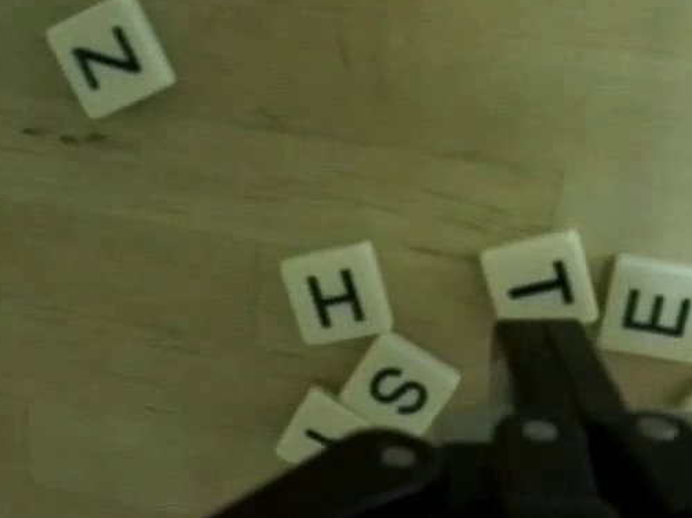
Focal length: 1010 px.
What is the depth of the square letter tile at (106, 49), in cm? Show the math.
True span: about 1.9 cm
Edges: (87, 10), (133, 102)
Span in pixels = sqrt((133 - 87)^2 + (102 - 10)^2) = 103 px
Distance from the camera = focal length * true span / span in pixels = 1010 * 1.9 / 103 = 18.6 cm
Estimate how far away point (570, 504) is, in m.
0.104
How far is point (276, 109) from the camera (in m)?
0.191
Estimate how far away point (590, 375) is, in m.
0.146
